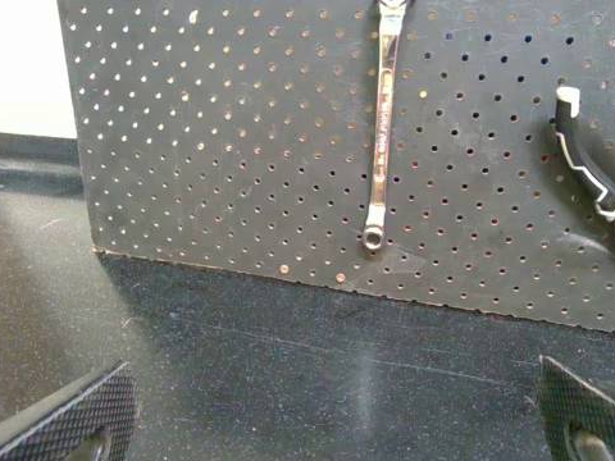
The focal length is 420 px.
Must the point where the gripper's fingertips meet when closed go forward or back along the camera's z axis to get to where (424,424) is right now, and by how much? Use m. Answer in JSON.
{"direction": "forward", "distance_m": 0.159}

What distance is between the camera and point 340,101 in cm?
32.0

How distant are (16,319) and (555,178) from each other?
17.34 inches

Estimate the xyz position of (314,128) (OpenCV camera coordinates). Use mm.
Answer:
(6, -81, 333)

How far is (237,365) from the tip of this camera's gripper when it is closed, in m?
0.221

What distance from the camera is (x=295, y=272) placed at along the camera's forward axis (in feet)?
1.248

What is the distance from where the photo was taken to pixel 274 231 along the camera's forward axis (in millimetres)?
373

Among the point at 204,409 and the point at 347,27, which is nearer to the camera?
the point at 204,409

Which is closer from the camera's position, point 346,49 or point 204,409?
point 204,409

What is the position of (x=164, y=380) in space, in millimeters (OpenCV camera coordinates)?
(-99, 105, 292)

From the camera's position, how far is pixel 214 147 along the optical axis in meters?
0.364

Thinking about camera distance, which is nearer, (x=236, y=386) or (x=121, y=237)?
(x=236, y=386)

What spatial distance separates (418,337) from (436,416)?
0.231ft

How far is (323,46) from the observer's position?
0.310 m

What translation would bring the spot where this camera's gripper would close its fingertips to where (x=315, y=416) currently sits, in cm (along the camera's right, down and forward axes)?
(0.1, 8.2, 16.6)

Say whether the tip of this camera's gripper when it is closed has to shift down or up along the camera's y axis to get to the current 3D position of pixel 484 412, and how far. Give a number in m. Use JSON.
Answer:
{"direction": "down", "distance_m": 0.081}

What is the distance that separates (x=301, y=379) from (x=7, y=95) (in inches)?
25.45

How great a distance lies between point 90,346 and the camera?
323mm

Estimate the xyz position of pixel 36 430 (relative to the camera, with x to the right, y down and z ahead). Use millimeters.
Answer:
(-46, 34, 72)

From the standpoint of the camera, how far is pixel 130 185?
0.402 metres

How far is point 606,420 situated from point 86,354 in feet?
1.098

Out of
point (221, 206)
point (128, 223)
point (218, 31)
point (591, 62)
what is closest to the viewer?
point (591, 62)

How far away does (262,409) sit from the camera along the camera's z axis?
269 mm

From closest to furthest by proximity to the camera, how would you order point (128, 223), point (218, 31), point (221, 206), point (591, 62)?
point (591, 62) < point (218, 31) < point (221, 206) < point (128, 223)

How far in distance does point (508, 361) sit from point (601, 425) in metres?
0.256

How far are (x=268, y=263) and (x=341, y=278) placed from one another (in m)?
0.069

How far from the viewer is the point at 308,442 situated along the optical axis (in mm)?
248
